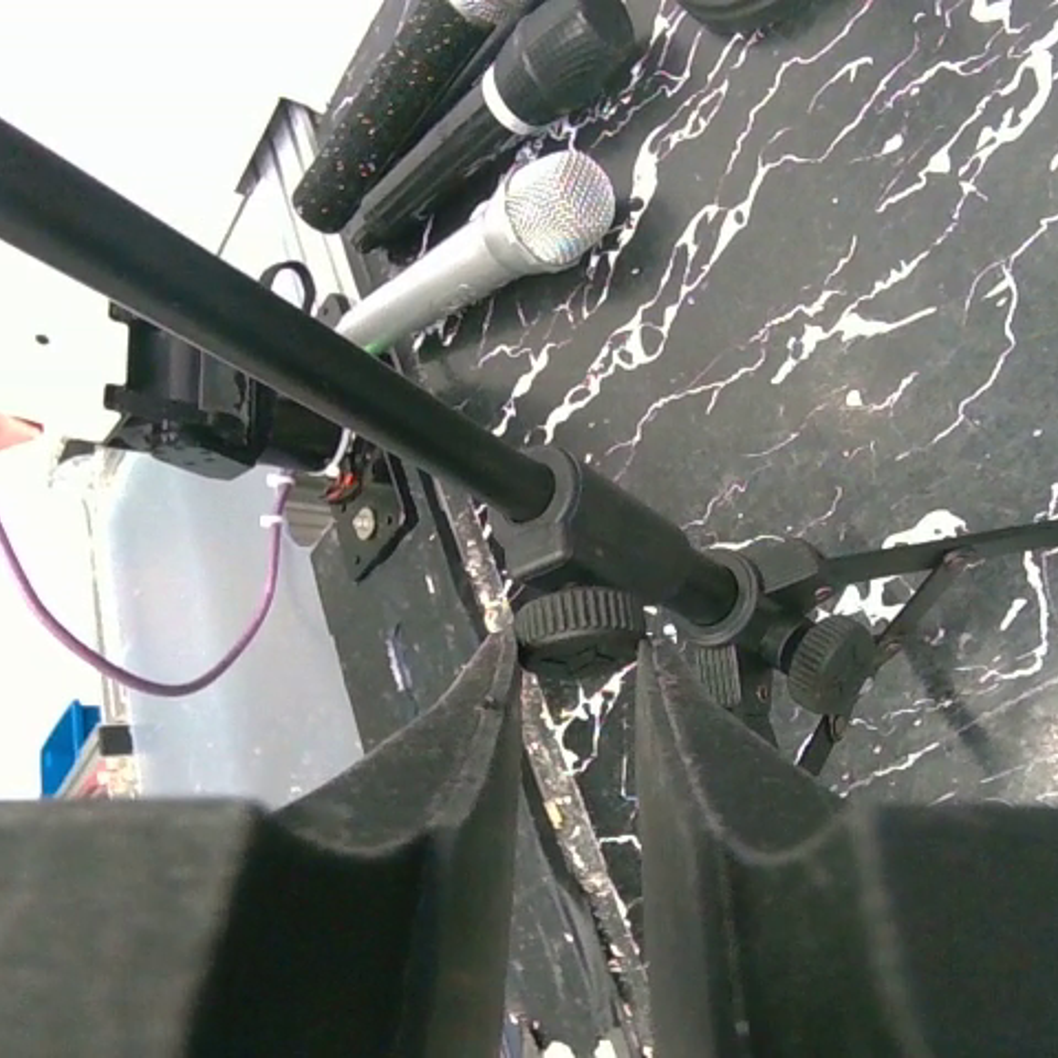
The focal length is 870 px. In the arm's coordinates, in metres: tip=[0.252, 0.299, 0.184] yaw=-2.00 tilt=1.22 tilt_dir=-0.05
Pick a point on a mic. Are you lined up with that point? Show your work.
Mic: pixel (554, 208)
Going straight down, the gripper lands at: (782, 665)
Gap right in the image: about -0.143 m
Gap up in the image: about 0.203 m
Image right, in the arm's axes = (cos(yaw), sin(yaw)) = (cos(-2.00), sin(-2.00)) = (-0.416, -0.909)
Image up, in the arm's axes = (-sin(yaw), cos(yaw)) = (0.909, -0.416)
Move = gap right * image right + gap up * image up = -0.143 * (-0.416, -0.909) + 0.203 * (0.909, -0.416) = (0.244, 0.046) m
Goal = tip + move = (0.252, 0.299) + (0.244, 0.046) = (0.496, 0.345) m
Distance to move = sqrt(0.244^2 + 0.046^2) = 0.248 m
Lined up (within 0.02 m)? 0.248 >= 0.02, so no
